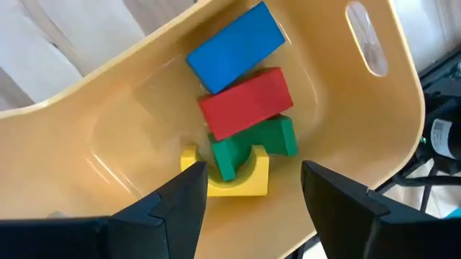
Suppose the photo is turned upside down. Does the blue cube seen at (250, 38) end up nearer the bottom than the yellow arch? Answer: yes
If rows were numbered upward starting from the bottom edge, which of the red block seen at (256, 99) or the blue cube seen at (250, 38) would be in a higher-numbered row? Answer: the blue cube
